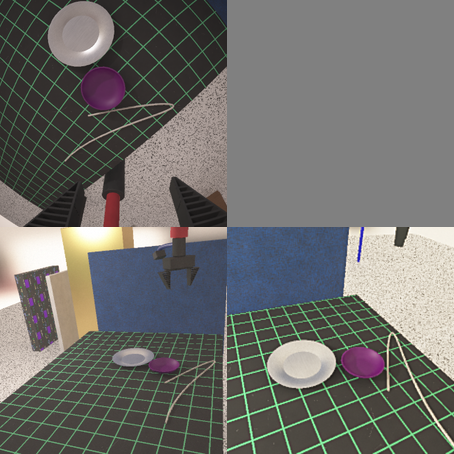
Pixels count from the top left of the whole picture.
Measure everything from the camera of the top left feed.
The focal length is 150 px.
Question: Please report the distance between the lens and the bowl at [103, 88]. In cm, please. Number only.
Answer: 38.8

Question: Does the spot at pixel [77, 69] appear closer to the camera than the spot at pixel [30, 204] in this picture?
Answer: yes

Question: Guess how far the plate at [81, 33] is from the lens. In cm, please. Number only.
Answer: 33.7

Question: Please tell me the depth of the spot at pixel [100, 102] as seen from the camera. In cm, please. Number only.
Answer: 39.8

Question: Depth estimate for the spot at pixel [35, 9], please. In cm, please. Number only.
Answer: 31.5

